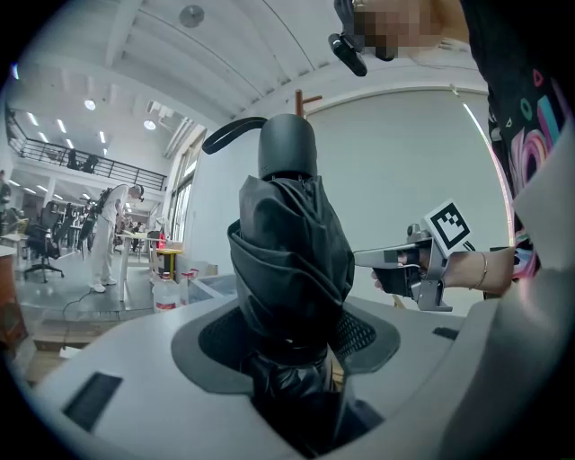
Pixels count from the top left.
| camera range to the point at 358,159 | 1134 mm |
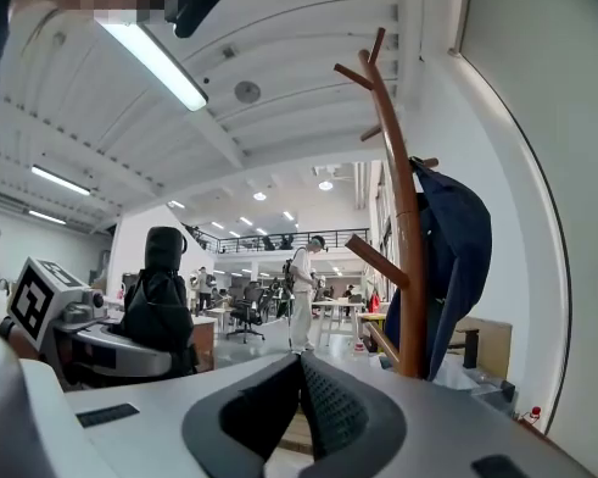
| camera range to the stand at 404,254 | 222 mm |
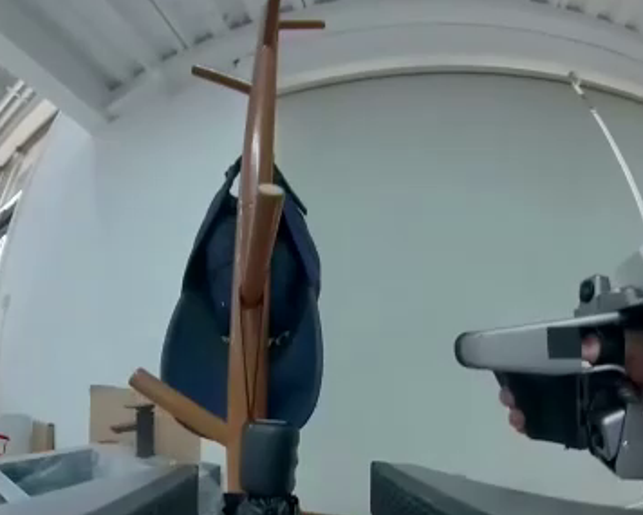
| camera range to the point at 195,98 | 1473 mm |
